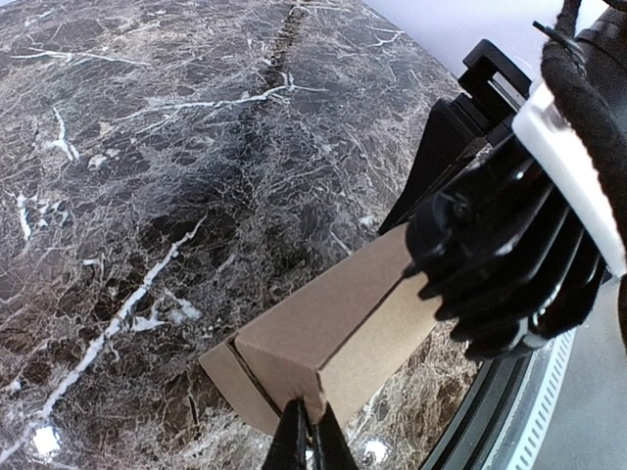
Depth comparison of pixel x=38, y=203 and pixel x=503, y=80: the farther is pixel x=38, y=203.
From where the picture was taken, pixel x=218, y=35 is about 343 millimetres away.
Pixel x=286, y=357 is at a depth of 92 millimetres.
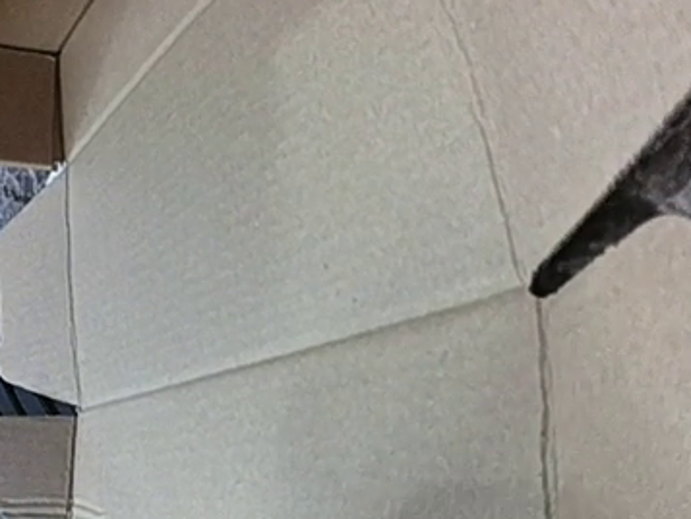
Depth comparison of pixel x=264, y=388 and pixel x=403, y=2: the farther is pixel x=264, y=388.
From where the picture was taken, pixel x=366, y=165 is about 112 millimetres away.
Pixel x=331, y=2 is at a depth of 118 millimetres.
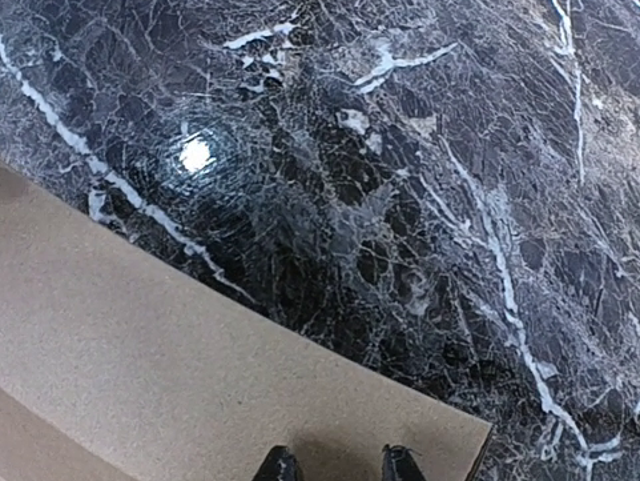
Depth comparison of pixel x=194, y=323 and pixel x=591, y=187: the farther is pixel x=591, y=187.
From where the picture was taken, pixel x=632, y=392 is about 202 millimetres away.
Pixel x=353, y=304 is at a depth of 198 millimetres.
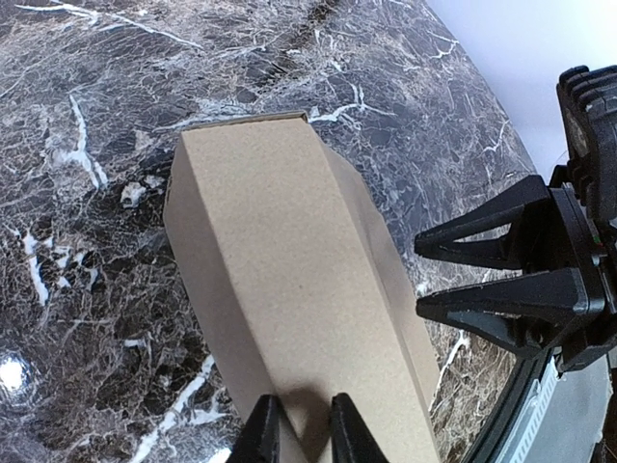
Depth comparison of pixel x=204, y=440 and pixel x=440, y=30: the farther is pixel x=440, y=30.
From where the picture was taken, pixel x=435, y=238 is about 167 millimetres away.
Pixel x=452, y=433 is at a depth of 235 millimetres.
